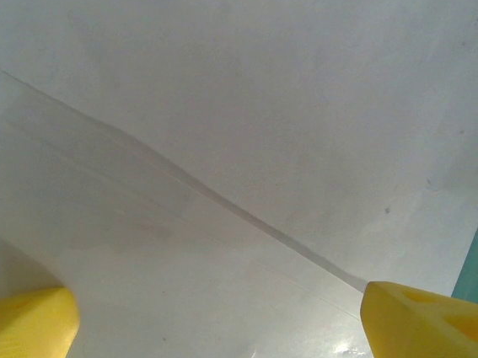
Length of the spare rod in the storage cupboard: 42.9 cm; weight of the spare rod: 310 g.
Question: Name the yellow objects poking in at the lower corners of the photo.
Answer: Gripper fingers

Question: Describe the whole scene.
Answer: A pale grey, mostly bare surface fills most of the view, with a faint line running diagonally across it and a few small dark marks. Yellow gripper fingers show at the two lower corners, and a strip of teal is visible along the right edge.

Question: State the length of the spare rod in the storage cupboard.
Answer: 42.9 cm

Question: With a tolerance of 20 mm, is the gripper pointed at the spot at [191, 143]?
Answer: nope

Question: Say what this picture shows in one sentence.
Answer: A close view of a plain greyish surface crossed by a diagonal line, with yellow gripper fingers at the bottom corners.

